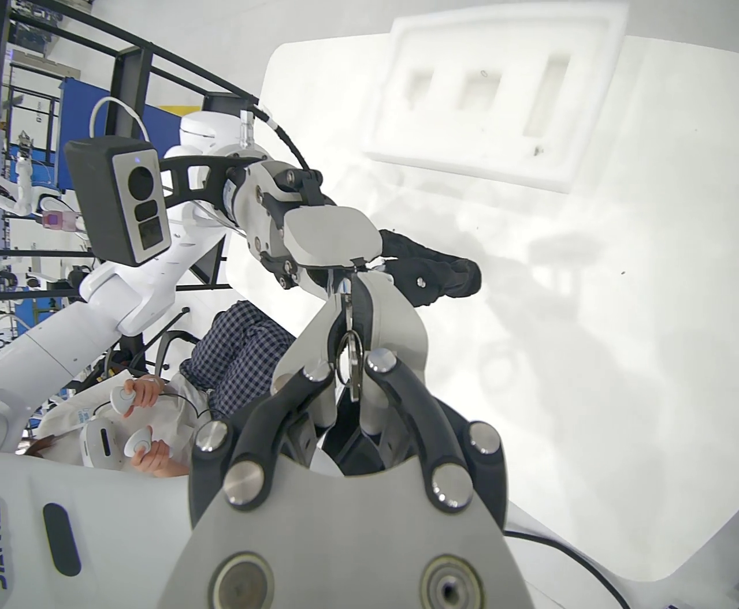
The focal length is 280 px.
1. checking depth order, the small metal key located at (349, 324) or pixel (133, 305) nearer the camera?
The small metal key located at (349, 324), it seems.
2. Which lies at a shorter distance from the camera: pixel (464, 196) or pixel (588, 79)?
Pixel (588, 79).
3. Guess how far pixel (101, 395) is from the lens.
Somewhere near 76.0 centimeters.
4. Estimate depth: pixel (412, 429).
About 7.0 centimeters from the camera.
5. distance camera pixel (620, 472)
Estimated at 32.8 centimeters.
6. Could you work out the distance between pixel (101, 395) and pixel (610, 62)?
129.0 centimeters or so.
